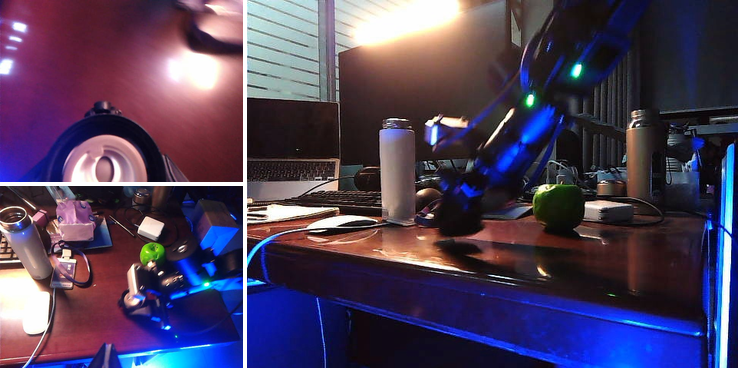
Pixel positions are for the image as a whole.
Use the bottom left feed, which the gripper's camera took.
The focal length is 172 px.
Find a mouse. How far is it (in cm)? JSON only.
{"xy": [36, 313], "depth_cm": 43.6}
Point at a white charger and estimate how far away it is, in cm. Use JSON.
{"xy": [150, 228], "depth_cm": 62.2}
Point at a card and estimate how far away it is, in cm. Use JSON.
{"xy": [64, 275], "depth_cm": 50.6}
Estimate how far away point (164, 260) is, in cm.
51.8
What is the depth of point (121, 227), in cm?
65.3
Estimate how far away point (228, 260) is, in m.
0.315
